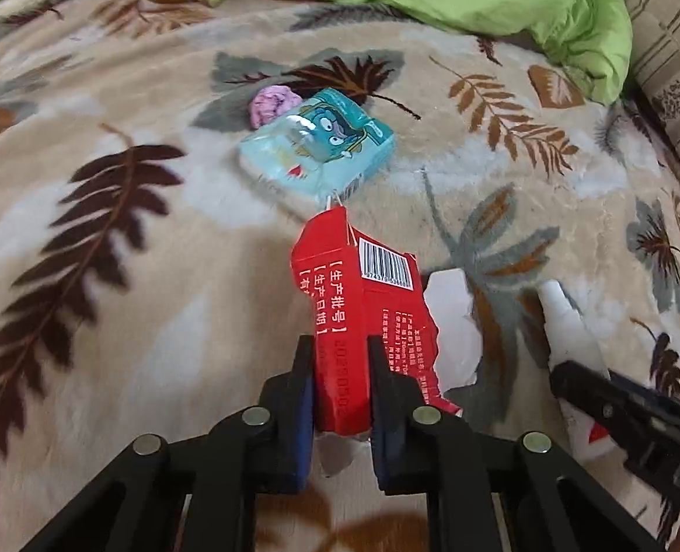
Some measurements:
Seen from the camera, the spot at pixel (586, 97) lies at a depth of 38.9 centimeters.
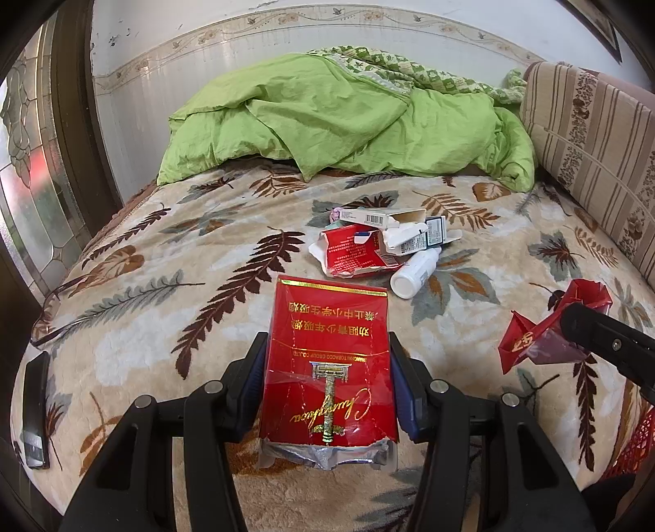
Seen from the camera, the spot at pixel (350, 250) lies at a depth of 28.3 centimeters.
